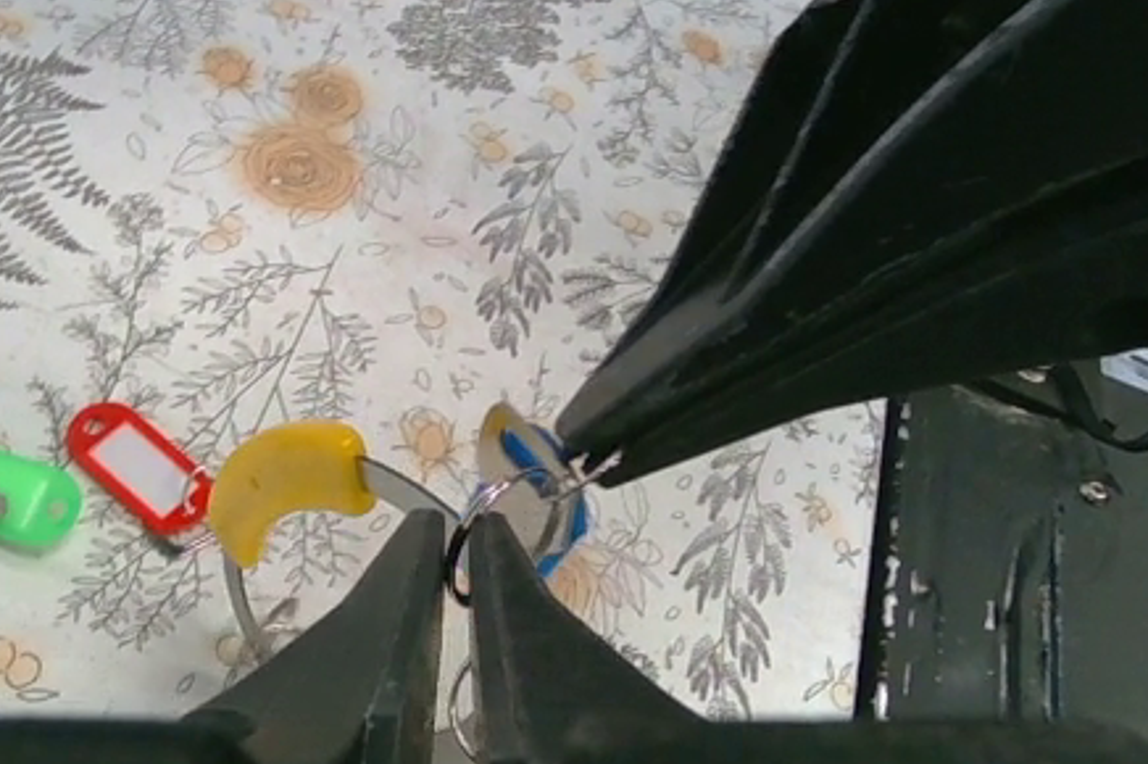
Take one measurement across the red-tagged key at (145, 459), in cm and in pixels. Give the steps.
Physical size ≈ 2.1 cm
Edge pixels: (114, 495), (165, 437)
Size in the image = √((165 - 114)² + (495 - 437)²) = 77 px
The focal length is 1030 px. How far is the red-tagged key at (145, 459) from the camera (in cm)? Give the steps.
Distance = focal length · physical size / size in the image = 1030 · 2.1 / 77 = 28.1 cm
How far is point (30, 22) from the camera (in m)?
0.38
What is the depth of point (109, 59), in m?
0.38
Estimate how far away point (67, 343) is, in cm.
30.8
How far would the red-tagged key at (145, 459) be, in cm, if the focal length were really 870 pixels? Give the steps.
Distance = focal length · physical size / size in the image = 870 · 2.1 / 77 = 23.7 cm
